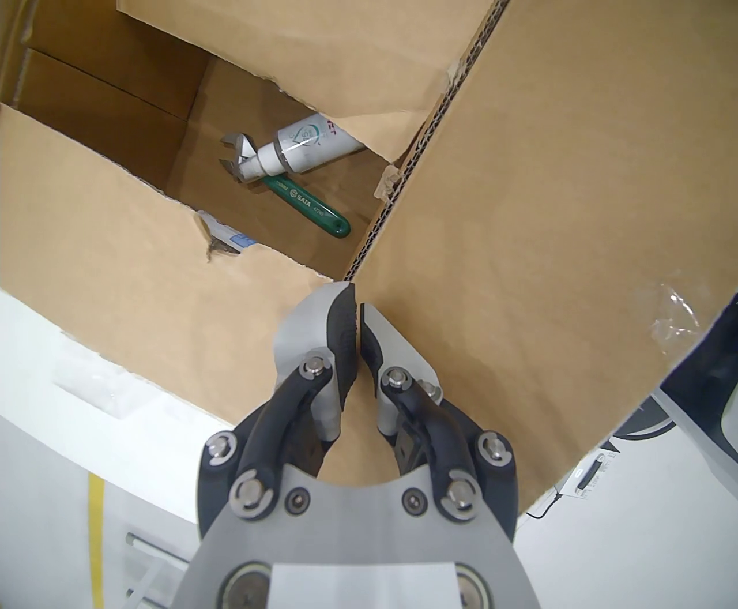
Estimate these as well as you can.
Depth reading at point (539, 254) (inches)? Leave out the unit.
4.7
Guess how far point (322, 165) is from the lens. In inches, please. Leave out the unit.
10.9
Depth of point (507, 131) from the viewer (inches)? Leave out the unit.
4.5
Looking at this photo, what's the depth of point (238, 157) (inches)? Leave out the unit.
10.7
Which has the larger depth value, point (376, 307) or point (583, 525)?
point (583, 525)
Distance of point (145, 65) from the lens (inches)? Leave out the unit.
8.0
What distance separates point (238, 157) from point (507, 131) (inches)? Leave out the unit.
10.0
